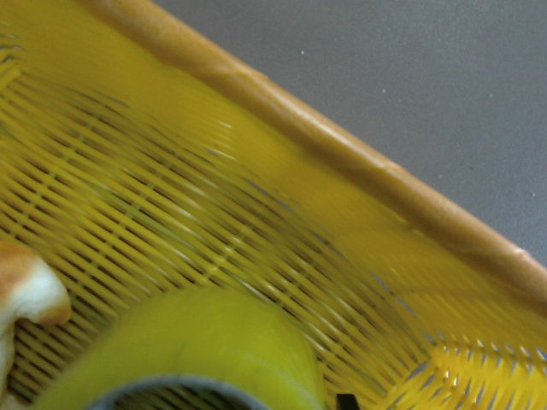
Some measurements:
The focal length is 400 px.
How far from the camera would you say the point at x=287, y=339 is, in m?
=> approximately 0.142m
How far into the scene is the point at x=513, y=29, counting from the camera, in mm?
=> approximately 167mm
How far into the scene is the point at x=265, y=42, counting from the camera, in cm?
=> approximately 16.9cm
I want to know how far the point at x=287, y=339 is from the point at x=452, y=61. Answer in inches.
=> approximately 5.3in
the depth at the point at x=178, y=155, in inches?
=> approximately 6.4in
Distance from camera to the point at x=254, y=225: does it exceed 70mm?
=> yep
